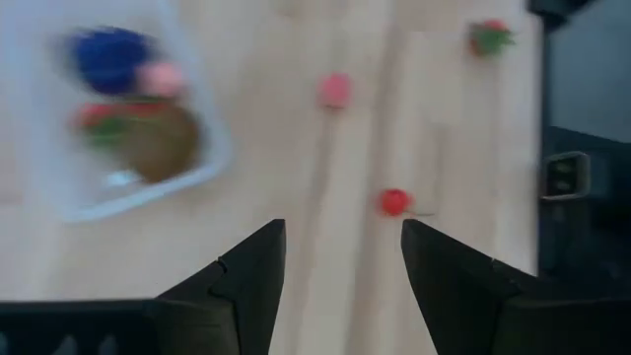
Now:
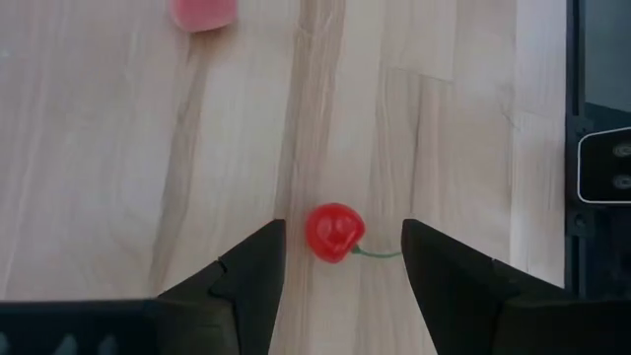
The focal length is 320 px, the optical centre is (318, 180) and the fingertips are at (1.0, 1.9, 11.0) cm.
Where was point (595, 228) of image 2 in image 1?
[562, 217]
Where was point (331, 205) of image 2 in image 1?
[394, 190]
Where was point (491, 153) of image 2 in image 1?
[485, 170]
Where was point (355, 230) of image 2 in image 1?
[407, 201]
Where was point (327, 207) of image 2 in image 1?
[391, 191]
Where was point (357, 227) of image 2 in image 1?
[408, 200]
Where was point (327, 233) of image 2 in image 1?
[391, 203]
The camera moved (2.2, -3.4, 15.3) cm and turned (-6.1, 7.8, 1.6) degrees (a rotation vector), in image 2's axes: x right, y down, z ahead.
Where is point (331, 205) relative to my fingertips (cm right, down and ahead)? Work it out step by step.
Match in image 1: (394, 190)
Lens distortion: small
Without the rotation = (394, 190) rotated by (6.1, -7.8, -1.6) degrees = (349, 155)
Shift in y = 155 - 205 = -50 px
Pixels from centre = 155 - 180 = -25 px
Depth = (focal length · move down - pixels from centre · move ahead) / shift = (320 · (-3.4) - (-25) · 15.3) / (-50) = (-1088 - (-382.5)) / (-50) = -705.5 / (-50) = 14.1 cm
Right of the camera = (x - centre x) · depth / focal length = (331 - 318) · 14.1 / 320 = 0.6 cm
Down from the camera = (y - centre y) · depth / focal length = (205 - 180) · 14.1 / 320 = 1.1 cm
Offset = (right, down, depth) - fingertips = (0.6, 1.1, 14.1) - (1.0, 1.9, 11.0) = (-0.4, -0.8, 3.1) cm
Between the fingers? no
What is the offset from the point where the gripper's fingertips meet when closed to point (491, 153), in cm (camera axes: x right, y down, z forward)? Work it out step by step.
Match in image 1: (485, 170)
Lens distortion: small
Without the rotation = (485, 170) rotated by (6.1, -7.8, -1.6) degrees = (433, 133)
Shift in x = 433 - 491 = -58 px
Pixels from centre = 433 - 318 = 115 px
Depth = (focal length · move right - pixels from centre · move ahead) / shift = (320 · 2.2 - 115 · 15.3) / (-58) = (704 - 1759.5) / (-58) = -1055.5 / (-58) = 18.2 cm
Right of the camera = (x - centre x) · depth / focal length = (491 - 318) · 18.2 / 320 = 9.8 cm
Down from the camera = (y - centre y) · depth / focal length = (153 - 180) · 18.2 / 320 = -1.5 cm
Offset = (right, down, depth) - fingertips = (9.8, -1.5, 18.2) - (1.0, 1.9, 11.0) = (8.8, -3.4, 7.2) cm
Between the fingers? no
